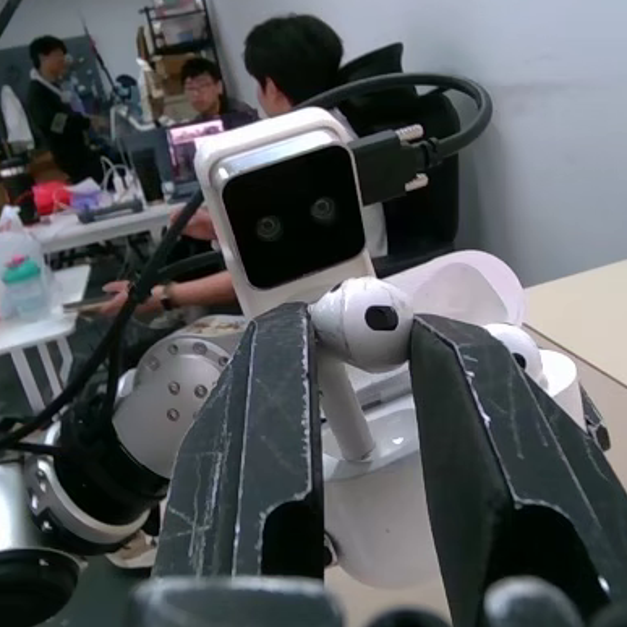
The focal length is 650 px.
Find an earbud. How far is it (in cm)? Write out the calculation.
Position in the image: (363, 318)
Edges: (350, 279), (380, 370)
Span in pixels = √((380 - 350)² + (370 - 279)²) = 96 px
Physical span ≈ 1.5 cm
Distance from the camera = focal length × physical span / span in pixels = 650 × 1.5 / 96 = 10.2 cm
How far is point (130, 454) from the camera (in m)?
0.28
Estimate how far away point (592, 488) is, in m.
0.06
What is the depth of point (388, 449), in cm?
14.1
